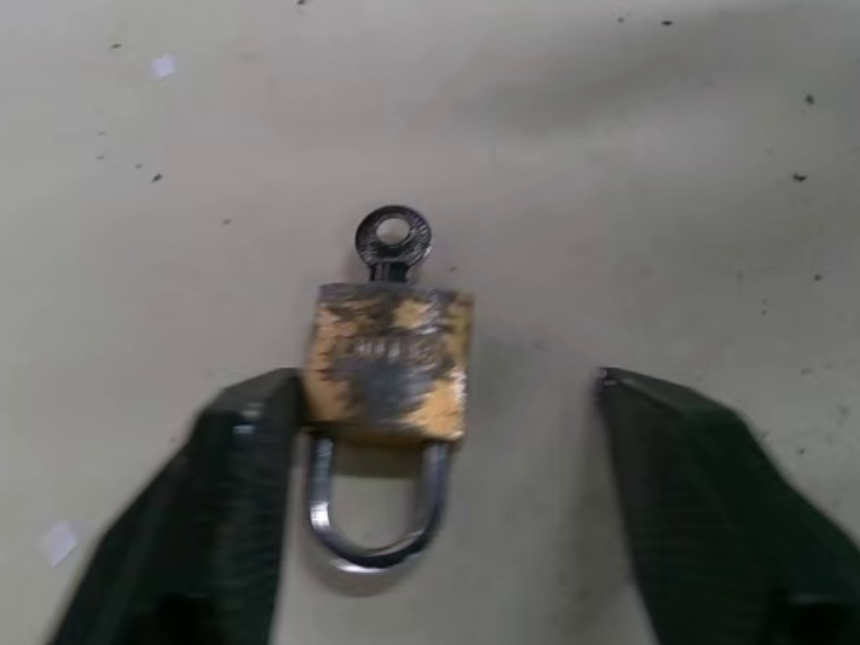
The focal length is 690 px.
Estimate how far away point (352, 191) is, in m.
0.120
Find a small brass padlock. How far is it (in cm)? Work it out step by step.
Position in the image: (390, 340)
Edge pixels: (375, 570), (397, 206)
Size in the image = √((397 - 375)² + (570 - 206)²) = 365 px
Physical size ≈ 5.6 cm
Distance = focal length · physical size / size in the image = 690 · 5.6 / 365 = 10.6 cm
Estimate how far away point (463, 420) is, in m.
0.098
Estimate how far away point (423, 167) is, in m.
0.121
